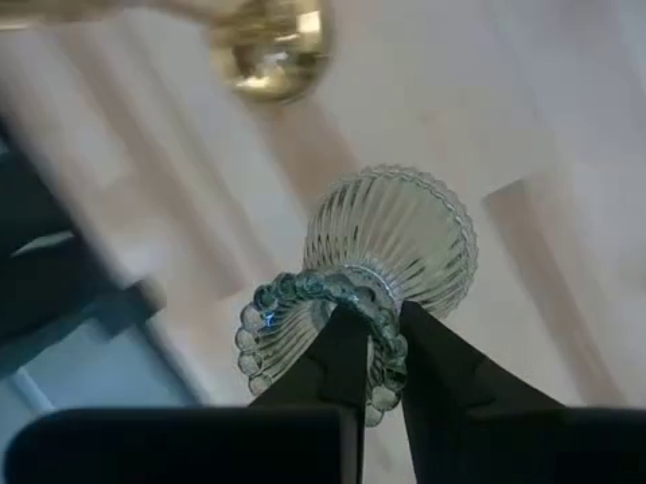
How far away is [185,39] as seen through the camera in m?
0.246

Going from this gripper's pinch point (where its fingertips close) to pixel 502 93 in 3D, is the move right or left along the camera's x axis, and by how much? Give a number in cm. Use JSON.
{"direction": "right", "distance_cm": 7.3}

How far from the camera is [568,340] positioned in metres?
0.240

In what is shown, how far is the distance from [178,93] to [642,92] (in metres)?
0.240

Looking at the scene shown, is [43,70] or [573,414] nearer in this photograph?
[573,414]

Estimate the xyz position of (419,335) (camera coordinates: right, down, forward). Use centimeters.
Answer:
(1.8, 1.7, 8.1)

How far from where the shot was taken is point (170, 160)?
0.272 metres

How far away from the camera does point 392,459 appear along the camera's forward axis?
0.977 feet

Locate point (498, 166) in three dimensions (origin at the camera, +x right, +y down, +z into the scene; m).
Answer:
(0.091, -0.039, 0.222)

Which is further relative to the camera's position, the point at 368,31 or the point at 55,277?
the point at 55,277

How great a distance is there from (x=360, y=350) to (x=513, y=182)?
18.0 cm

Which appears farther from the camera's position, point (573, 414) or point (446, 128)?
point (446, 128)

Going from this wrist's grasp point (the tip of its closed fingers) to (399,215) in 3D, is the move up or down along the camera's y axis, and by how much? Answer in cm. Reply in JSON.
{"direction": "up", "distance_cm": 2.7}

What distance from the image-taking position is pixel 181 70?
25.3cm

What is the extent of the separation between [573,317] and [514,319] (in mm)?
31

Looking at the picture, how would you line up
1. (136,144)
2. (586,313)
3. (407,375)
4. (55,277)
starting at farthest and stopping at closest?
(55,277)
(136,144)
(586,313)
(407,375)

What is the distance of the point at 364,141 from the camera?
237 millimetres

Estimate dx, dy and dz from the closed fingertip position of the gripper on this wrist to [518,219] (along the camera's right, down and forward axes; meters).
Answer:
(0.089, -0.031, 0.119)

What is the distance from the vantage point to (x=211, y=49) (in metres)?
0.243

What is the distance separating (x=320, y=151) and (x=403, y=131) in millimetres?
47

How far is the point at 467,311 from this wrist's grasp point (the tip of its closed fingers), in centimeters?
15.9

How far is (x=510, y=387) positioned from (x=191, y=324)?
27.4cm

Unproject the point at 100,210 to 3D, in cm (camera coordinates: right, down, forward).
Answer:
(-14.8, -2.1, 29.7)

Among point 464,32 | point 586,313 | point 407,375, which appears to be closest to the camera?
point 407,375

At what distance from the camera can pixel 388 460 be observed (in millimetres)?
299

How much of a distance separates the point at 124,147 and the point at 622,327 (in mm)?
310

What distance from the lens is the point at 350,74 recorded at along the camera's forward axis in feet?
0.749
